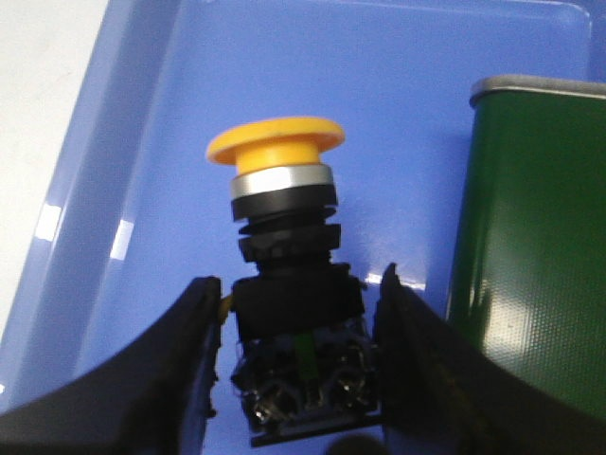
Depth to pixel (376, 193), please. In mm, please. 227 mm.
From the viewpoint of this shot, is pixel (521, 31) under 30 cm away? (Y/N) Y.
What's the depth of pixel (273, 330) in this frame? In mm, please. 113 mm.
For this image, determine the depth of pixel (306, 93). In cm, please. 24.6 cm.
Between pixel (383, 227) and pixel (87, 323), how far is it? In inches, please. 5.9 in.
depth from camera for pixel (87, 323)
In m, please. 0.227 m.
